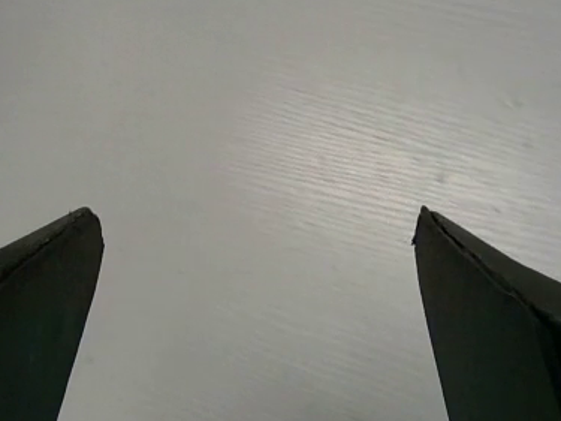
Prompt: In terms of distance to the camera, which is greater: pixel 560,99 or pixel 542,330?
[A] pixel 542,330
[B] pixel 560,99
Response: [B]

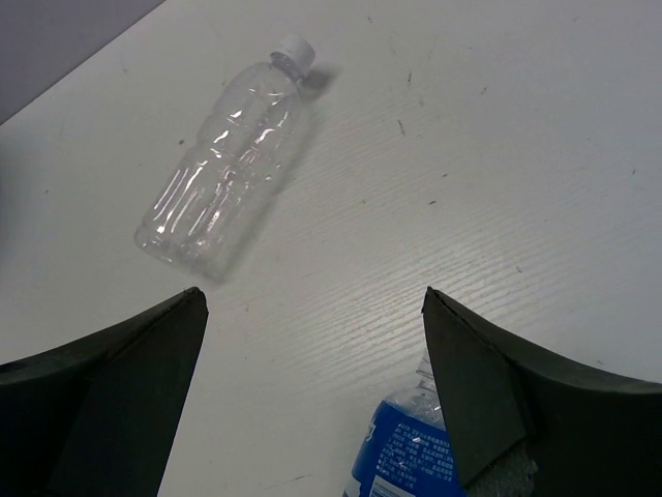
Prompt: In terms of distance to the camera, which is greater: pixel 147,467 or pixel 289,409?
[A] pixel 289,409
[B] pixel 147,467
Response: [A]

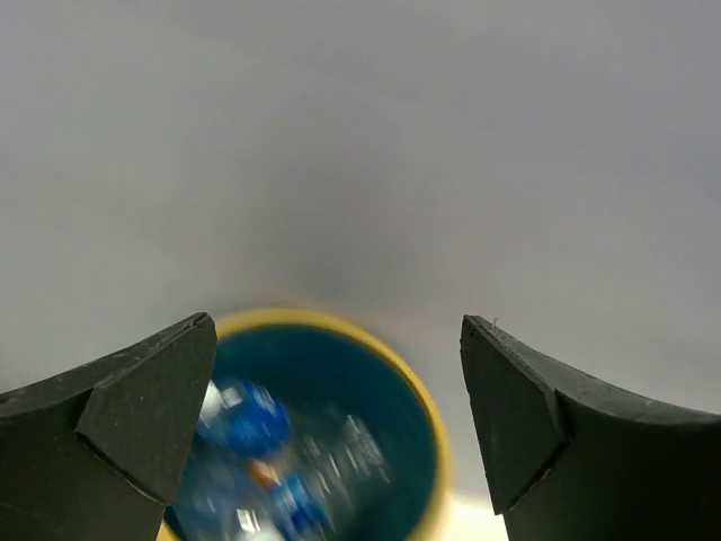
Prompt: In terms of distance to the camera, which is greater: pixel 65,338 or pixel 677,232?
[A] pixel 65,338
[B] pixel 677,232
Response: [A]

